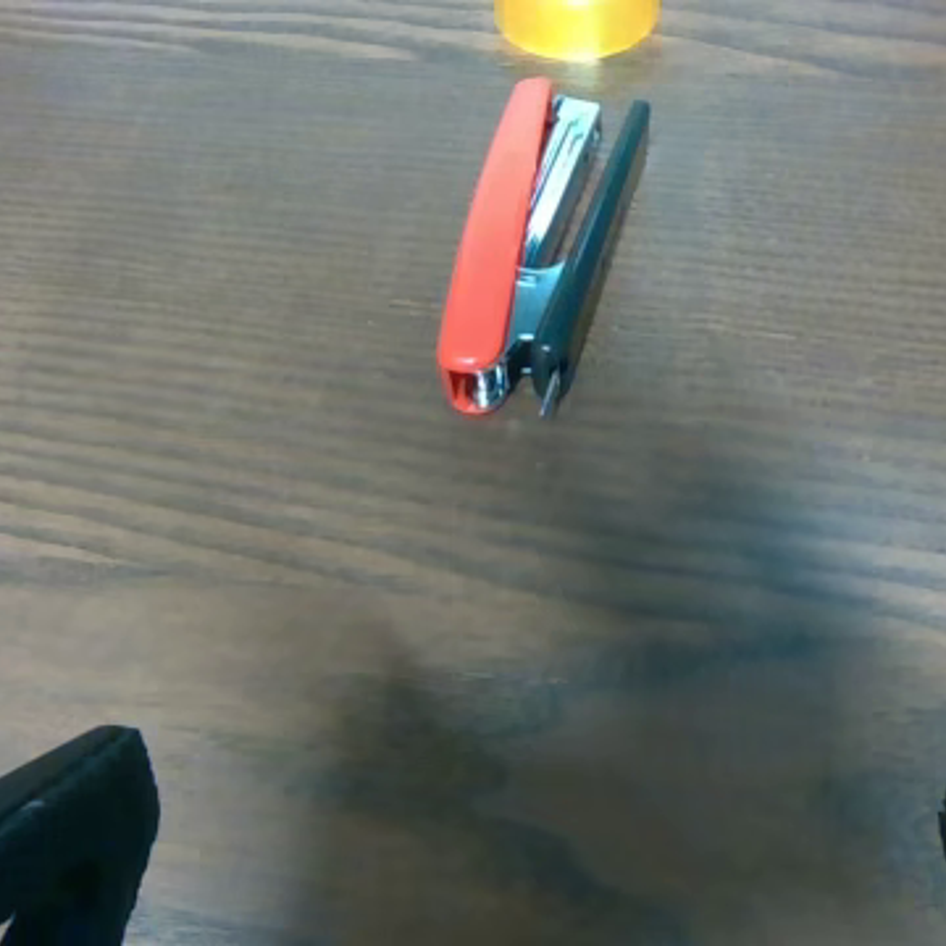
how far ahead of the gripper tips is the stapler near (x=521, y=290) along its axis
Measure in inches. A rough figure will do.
5
